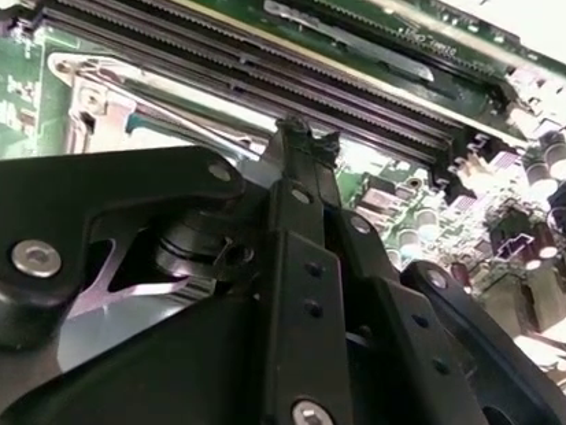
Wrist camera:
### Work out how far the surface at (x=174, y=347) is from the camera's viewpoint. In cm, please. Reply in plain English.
About 7.3 centimeters.

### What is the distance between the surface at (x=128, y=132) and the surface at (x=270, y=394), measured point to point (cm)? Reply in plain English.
About 13.8 centimeters.

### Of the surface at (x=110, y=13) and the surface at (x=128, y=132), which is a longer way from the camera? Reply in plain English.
The surface at (x=128, y=132) is the farther one.

